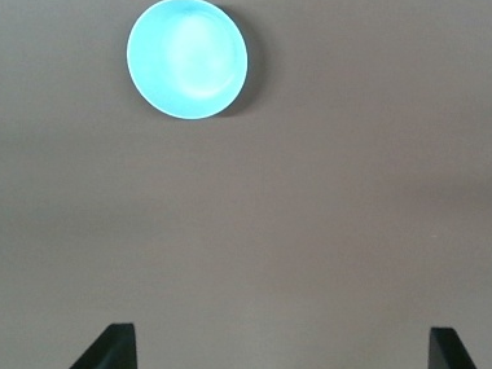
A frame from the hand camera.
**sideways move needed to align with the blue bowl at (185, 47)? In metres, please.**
0.129 metres to the left

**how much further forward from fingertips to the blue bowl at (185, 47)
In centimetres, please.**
38.7 centimetres

